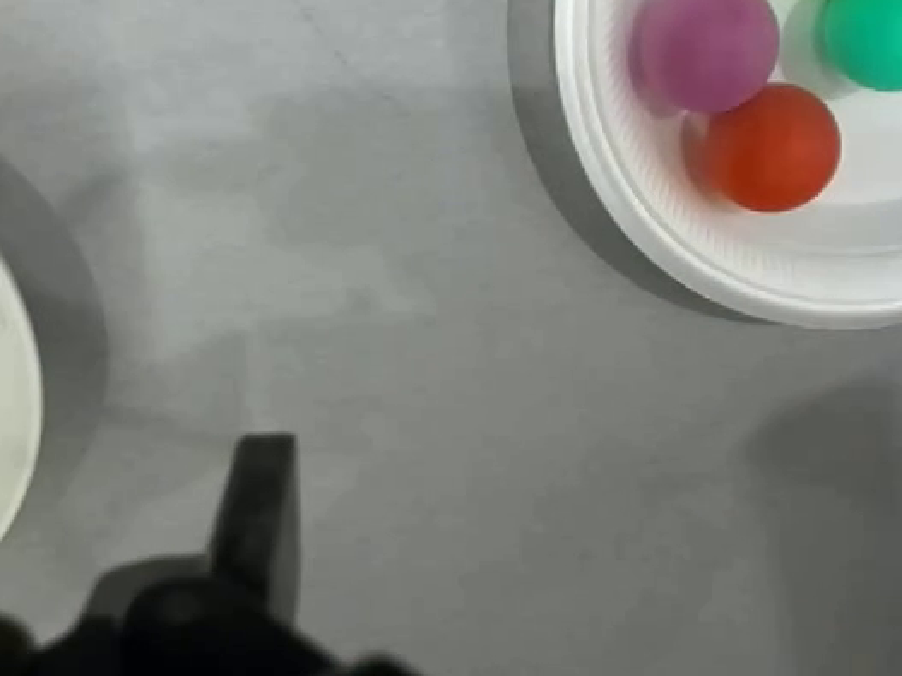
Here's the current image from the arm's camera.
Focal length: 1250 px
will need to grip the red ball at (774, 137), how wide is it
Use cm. 4.0 cm
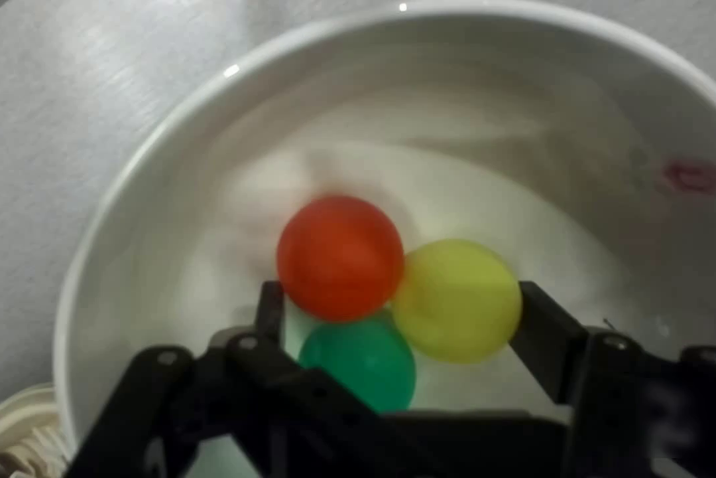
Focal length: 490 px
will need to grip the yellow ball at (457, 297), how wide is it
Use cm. 3.8 cm
